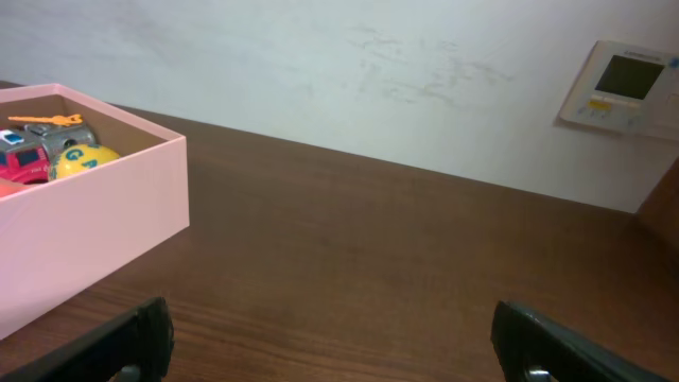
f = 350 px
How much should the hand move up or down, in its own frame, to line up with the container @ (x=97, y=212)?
down by 5.4 cm
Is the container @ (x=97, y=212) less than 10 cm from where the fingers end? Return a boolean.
false
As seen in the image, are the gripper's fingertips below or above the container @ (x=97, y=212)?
below
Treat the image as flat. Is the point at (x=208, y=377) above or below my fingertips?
below
